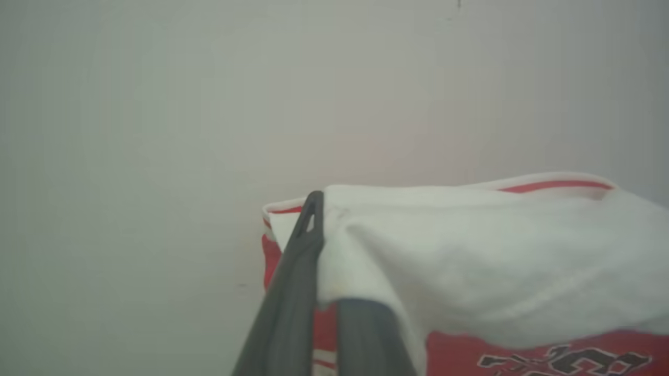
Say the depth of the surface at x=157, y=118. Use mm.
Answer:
291mm
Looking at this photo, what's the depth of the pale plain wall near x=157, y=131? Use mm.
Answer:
294mm
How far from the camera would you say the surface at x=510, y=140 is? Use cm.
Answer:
33.0cm
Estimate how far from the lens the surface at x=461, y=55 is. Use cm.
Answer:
30.4cm
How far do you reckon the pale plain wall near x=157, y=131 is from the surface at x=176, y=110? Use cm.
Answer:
3.4cm
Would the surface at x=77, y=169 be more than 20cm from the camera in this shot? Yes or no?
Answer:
yes
